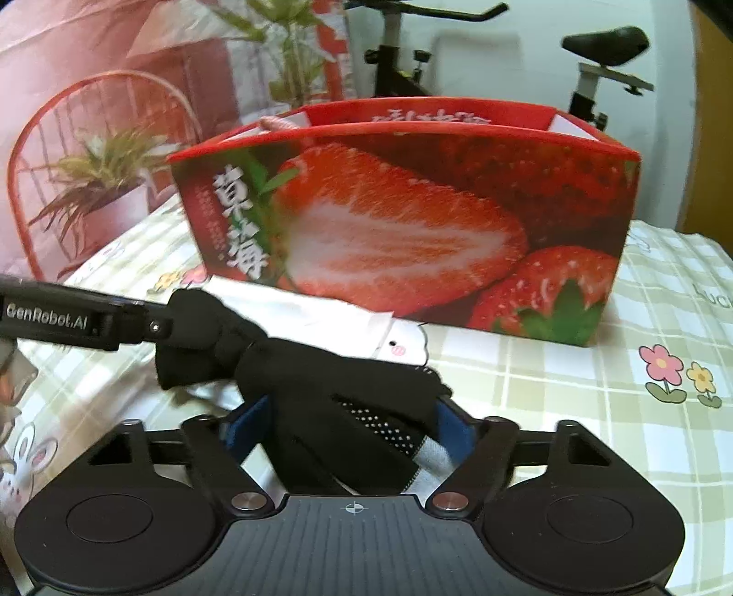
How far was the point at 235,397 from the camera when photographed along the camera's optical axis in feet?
0.604

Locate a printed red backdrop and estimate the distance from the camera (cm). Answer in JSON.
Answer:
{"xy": [92, 161], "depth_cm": 43.6}

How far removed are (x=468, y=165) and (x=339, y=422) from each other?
0.134m

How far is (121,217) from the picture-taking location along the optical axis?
527mm

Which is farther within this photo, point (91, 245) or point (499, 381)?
point (91, 245)

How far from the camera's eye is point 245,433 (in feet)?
0.336

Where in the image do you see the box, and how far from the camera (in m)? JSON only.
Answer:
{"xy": [412, 220], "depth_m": 0.181}

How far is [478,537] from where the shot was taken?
0.046 m

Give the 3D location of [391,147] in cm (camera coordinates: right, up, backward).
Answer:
(2.1, 8.7, -15.8)

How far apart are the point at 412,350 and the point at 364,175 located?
109 millimetres

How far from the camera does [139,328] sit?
12.6cm

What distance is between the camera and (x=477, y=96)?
95.7 cm

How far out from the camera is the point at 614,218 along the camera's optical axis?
0.430ft

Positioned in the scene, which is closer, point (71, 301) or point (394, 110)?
point (71, 301)

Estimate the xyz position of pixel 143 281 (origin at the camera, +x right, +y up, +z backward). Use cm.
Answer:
(-23.6, 4.4, -33.8)

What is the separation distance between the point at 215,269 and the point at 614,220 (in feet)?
0.945

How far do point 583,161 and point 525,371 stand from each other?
0.123 m

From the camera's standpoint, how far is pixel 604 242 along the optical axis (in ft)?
0.464

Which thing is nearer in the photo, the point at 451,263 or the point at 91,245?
the point at 451,263
